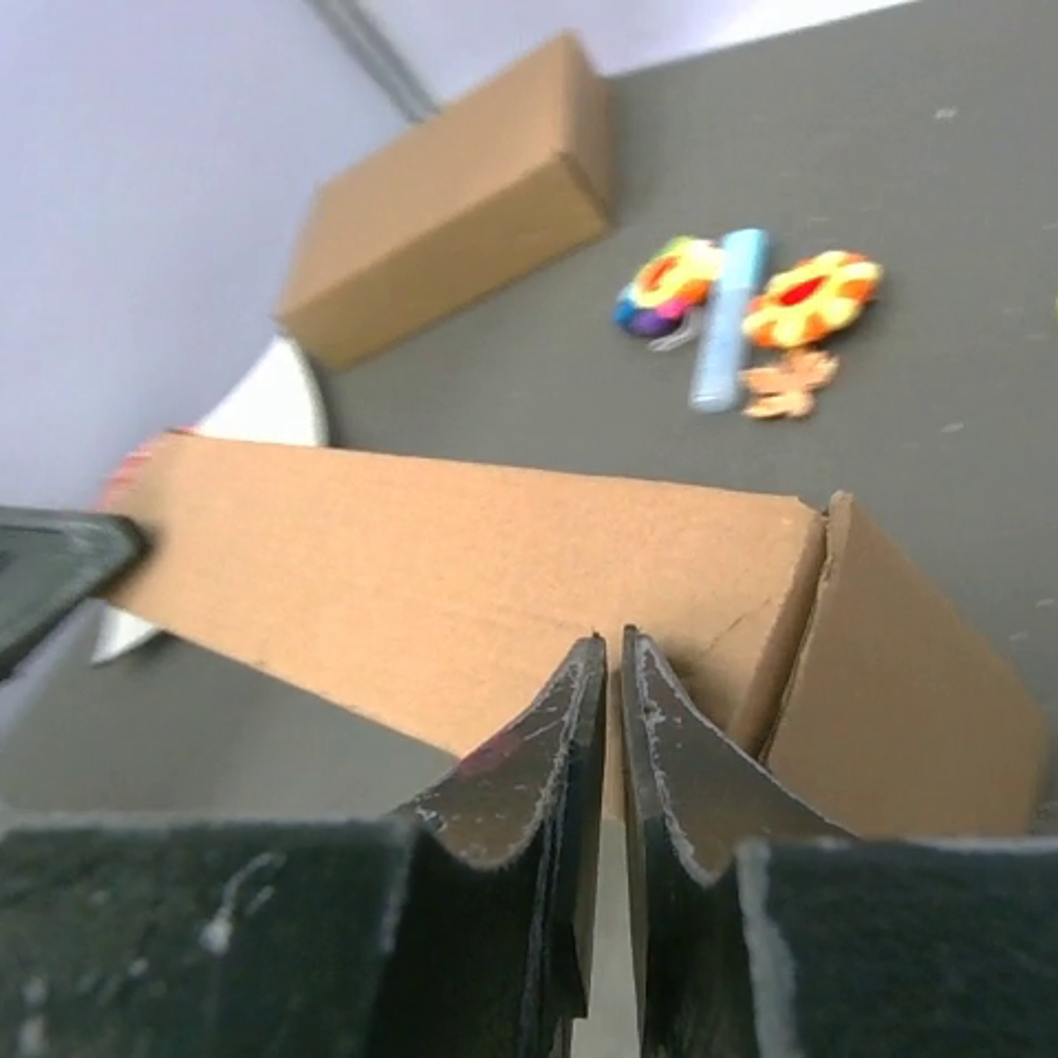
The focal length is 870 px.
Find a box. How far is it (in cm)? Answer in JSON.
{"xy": [492, 188], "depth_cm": 56.8}
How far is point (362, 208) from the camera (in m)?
0.671
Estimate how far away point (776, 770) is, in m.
0.141
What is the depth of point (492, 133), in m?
0.617
